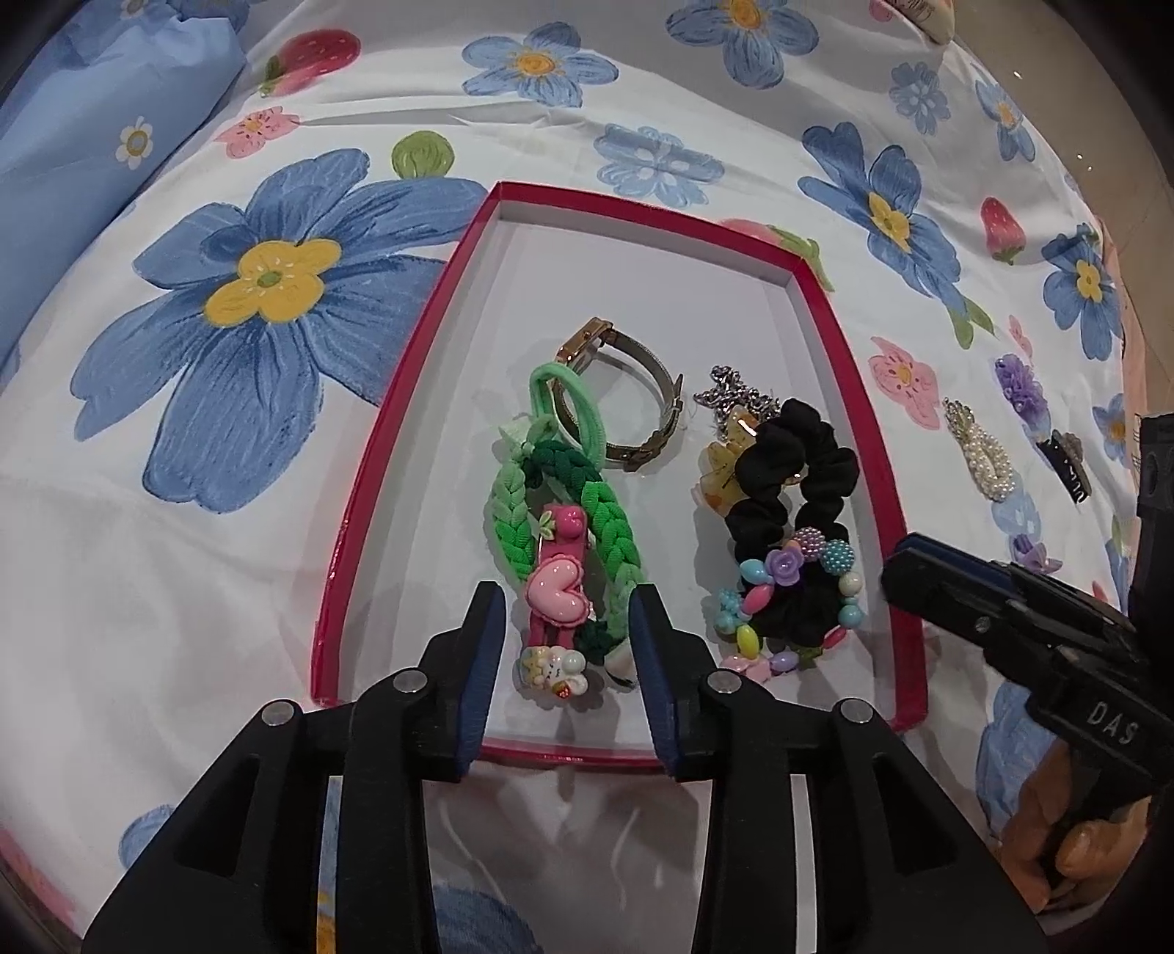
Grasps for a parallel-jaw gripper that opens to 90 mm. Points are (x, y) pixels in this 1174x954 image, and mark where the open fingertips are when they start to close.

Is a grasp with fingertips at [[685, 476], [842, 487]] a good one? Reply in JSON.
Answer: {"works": true}

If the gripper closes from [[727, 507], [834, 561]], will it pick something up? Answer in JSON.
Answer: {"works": false, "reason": "finger_hits_object"}

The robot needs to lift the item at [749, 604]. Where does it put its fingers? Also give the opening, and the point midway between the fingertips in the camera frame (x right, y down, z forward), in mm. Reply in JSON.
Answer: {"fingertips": [[702, 518], [850, 536]], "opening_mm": 74, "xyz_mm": [84, 18, 159]}

